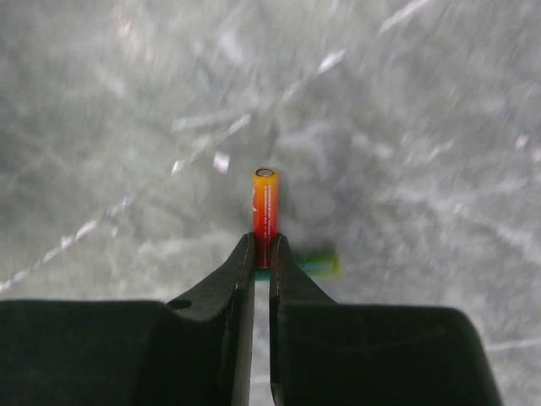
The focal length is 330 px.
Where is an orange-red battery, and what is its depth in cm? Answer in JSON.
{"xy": [265, 177], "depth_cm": 13.4}
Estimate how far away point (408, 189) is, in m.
0.14
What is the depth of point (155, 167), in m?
0.14
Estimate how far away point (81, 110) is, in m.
0.12
